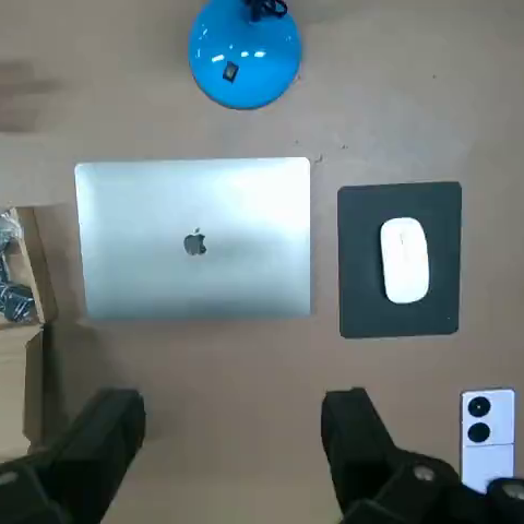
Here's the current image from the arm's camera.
Question: in camera coordinates (x right, y up, z backward), what is the position of the laptop? use mm.
Answer: -88, 33, -563

Question: Taking the camera as the origin, where is the phone? Express it as x, y, z in mm along x right, y up, z backward.
Answer: 324, -243, -602

Question: What would the coordinates of the blue lamp be in the camera's reference frame (x right, y up, z backward), in mm?
Answer: -20, 275, -522

Question: Taking the camera as the origin, where is the white mouse? Express it as x, y, z in mm along x right, y up, z backward.
Answer: 182, 8, -543

